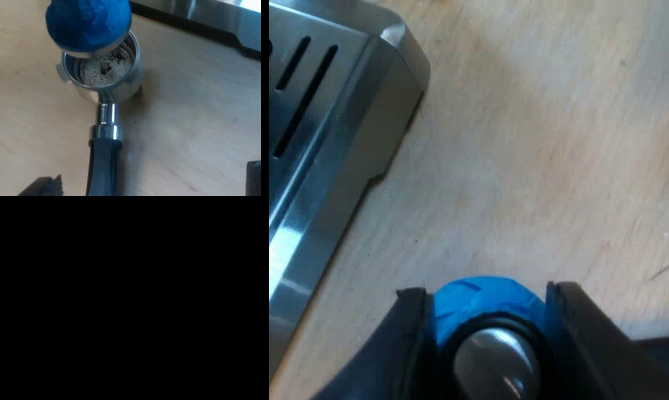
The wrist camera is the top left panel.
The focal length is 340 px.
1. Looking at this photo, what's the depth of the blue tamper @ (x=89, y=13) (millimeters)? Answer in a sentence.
The estimated depth of the blue tamper @ (x=89, y=13) from the camera is 187 millimetres.
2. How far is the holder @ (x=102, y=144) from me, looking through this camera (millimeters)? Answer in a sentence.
The holder @ (x=102, y=144) sits 251 millimetres from the camera.
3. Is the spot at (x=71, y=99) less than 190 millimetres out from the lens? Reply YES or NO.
NO
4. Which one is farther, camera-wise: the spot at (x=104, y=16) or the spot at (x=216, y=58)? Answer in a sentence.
Between the spot at (x=104, y=16) and the spot at (x=216, y=58), the more distant from the lens is the spot at (x=216, y=58).
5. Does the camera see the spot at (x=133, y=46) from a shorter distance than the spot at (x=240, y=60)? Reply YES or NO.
YES
